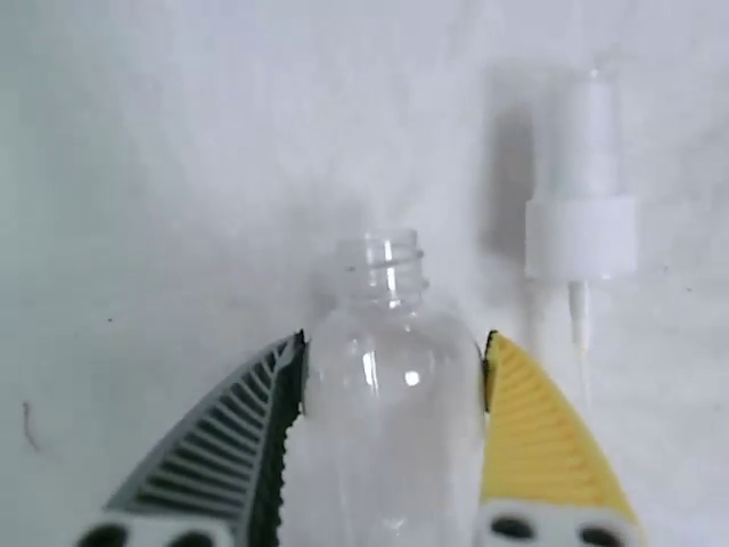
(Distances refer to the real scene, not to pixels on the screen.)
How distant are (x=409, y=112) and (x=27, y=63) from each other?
102 millimetres

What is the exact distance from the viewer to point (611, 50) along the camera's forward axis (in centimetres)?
11.8

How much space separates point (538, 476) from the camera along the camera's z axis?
84 millimetres

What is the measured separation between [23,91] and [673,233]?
17.0 centimetres

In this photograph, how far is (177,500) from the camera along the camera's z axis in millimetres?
79

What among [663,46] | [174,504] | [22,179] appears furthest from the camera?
[22,179]

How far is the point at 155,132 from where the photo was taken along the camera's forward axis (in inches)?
5.30

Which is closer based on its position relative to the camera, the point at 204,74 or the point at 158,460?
the point at 158,460

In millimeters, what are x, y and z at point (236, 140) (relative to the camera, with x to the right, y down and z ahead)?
(-33, -35, 132)

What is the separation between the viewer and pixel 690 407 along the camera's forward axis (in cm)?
13.1

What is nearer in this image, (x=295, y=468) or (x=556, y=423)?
(x=556, y=423)

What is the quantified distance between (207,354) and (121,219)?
0.044 meters

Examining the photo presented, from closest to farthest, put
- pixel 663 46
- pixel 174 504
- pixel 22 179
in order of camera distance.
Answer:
pixel 174 504 → pixel 663 46 → pixel 22 179

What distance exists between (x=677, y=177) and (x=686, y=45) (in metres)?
0.029

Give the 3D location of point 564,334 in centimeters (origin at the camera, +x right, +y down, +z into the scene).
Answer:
(5.1, 1.5, 13.2)

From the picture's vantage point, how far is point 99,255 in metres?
0.143

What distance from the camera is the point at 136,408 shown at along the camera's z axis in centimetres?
15.1

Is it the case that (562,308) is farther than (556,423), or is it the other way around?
(562,308)

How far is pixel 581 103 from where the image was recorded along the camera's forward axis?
12.1 cm

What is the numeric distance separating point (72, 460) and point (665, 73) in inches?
7.55

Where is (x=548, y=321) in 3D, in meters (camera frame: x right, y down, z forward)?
(0.047, 0.012, 0.131)

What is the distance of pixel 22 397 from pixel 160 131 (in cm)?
9.1

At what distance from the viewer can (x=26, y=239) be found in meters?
0.145
